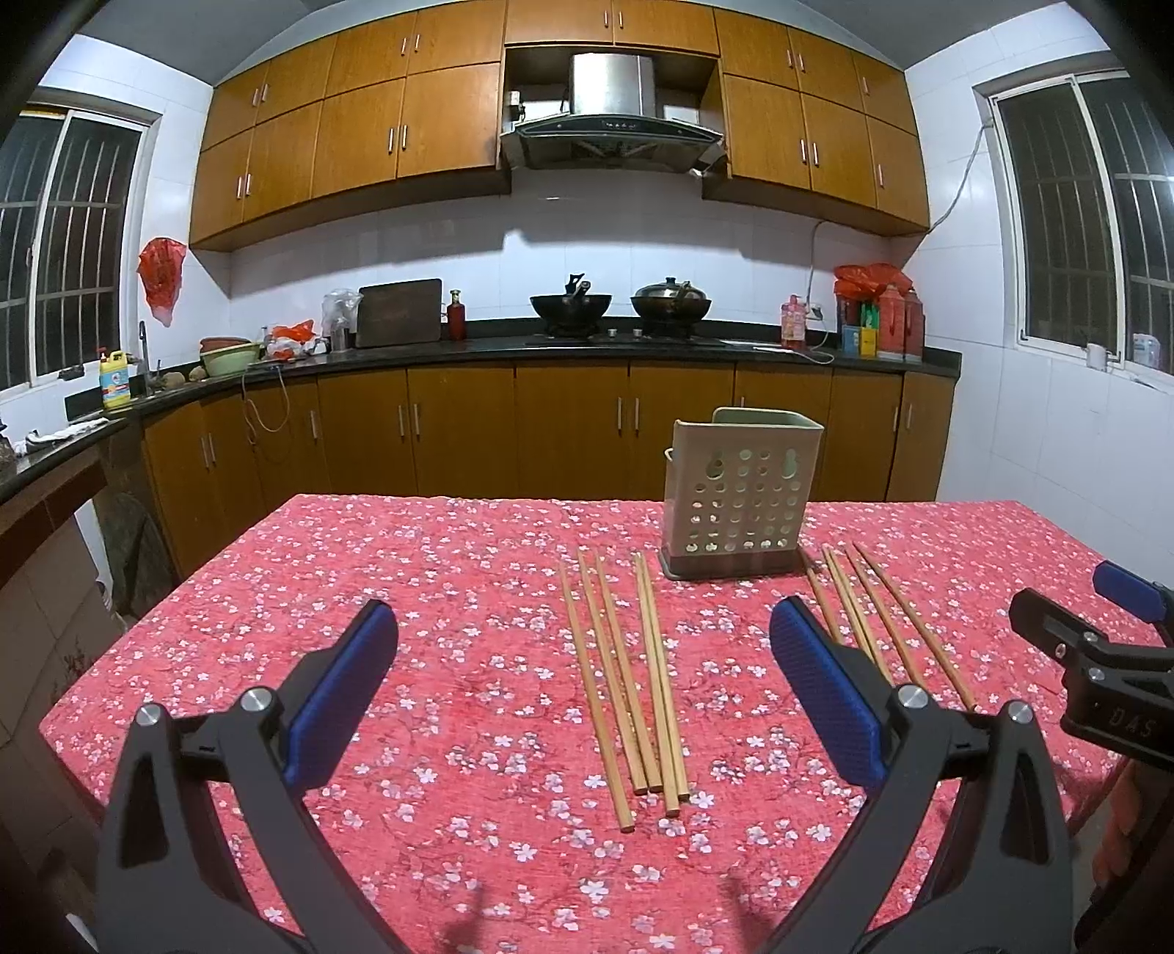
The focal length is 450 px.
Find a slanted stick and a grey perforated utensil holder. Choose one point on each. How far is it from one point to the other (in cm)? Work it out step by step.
Slanted stick: pixel (585, 574), depth ≈ 39.5 cm
Grey perforated utensil holder: pixel (739, 472), depth ≈ 36.3 cm
Offset across the image ≈ 15.8 cm
Depth offset = 39.5 - 36.3 = 3.2 cm
Straight-line distance = sqrt(offset across the image^2 + depth offset^2) = sqrt(15.8^2 + 3.2^2) = 16.1 cm
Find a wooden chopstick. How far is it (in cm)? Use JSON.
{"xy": [605, 740], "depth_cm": 22.7}
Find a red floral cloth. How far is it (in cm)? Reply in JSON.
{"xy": [467, 806], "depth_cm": 17.9}
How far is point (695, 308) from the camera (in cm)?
162.2
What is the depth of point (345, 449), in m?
1.52
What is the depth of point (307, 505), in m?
0.53
